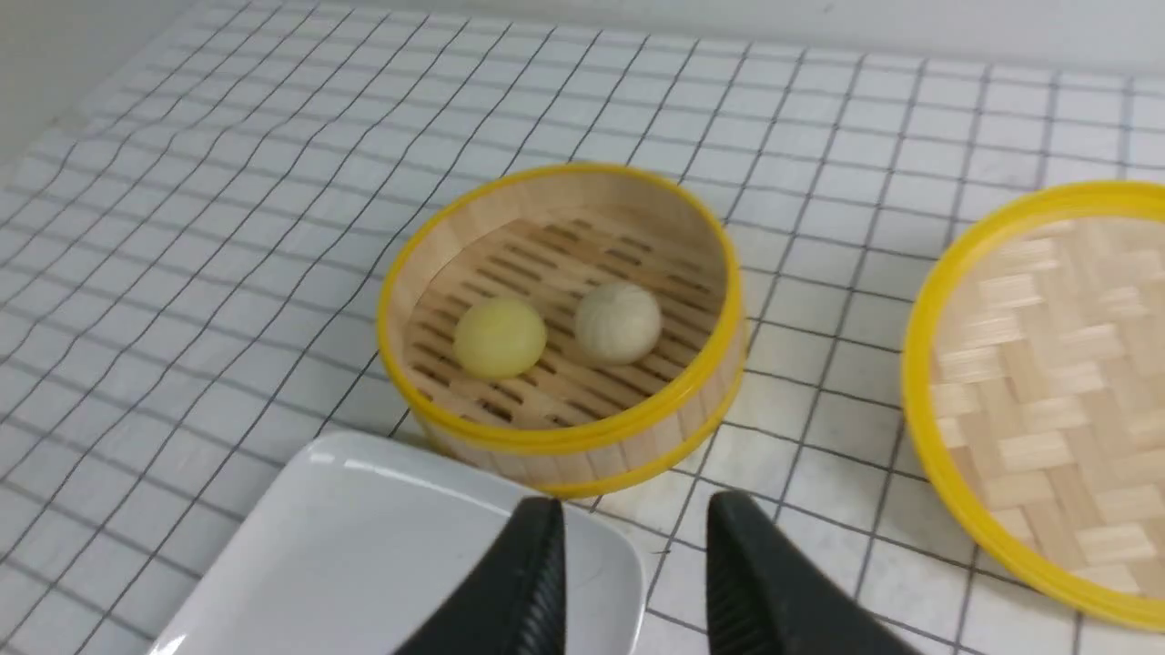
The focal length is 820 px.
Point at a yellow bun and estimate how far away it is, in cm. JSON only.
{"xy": [499, 333], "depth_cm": 49.1}
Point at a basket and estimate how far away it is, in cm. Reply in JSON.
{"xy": [580, 428], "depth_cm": 42.7}
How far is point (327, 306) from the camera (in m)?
0.618
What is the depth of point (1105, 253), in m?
0.448
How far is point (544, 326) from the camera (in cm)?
51.5
